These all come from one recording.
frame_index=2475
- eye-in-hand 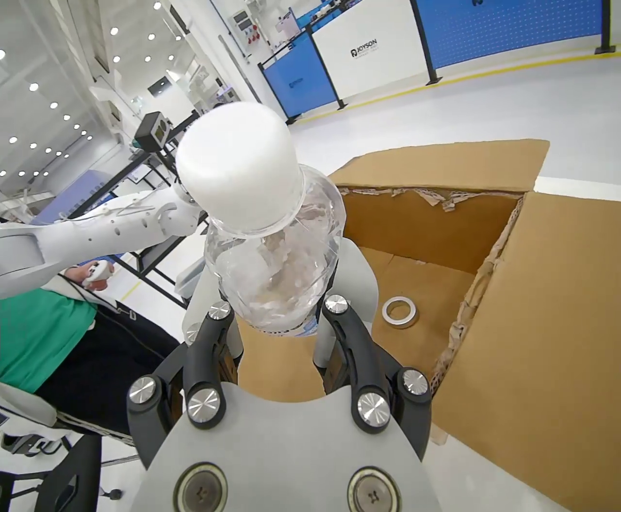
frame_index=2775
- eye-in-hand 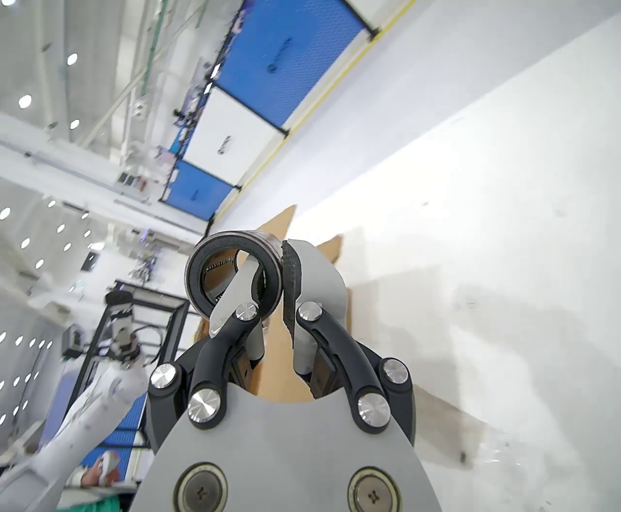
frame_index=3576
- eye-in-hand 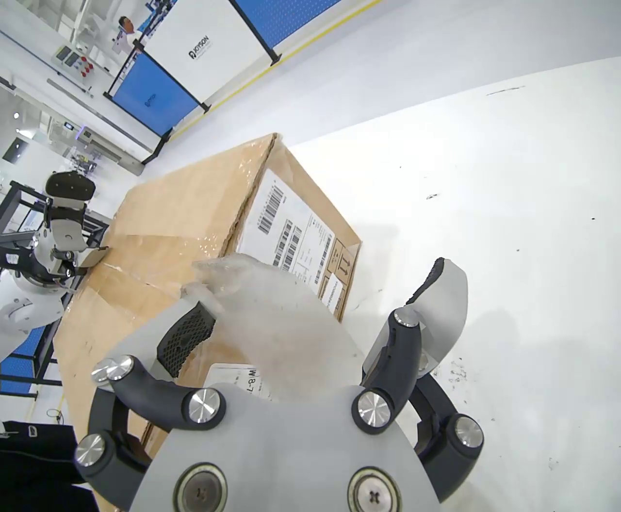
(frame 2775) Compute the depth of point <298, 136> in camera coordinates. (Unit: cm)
299 cm
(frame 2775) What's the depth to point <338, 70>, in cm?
247 cm
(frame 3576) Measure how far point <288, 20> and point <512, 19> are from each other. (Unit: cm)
207 cm
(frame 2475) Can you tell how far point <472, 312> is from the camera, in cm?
18 cm
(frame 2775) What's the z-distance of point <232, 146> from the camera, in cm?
343 cm
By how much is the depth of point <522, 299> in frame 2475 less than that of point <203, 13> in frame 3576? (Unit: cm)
212 cm
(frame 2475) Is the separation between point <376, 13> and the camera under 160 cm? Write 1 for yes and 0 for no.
0
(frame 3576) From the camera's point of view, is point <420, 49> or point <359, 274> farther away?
point <420, 49>
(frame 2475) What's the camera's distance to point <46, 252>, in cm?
37 cm
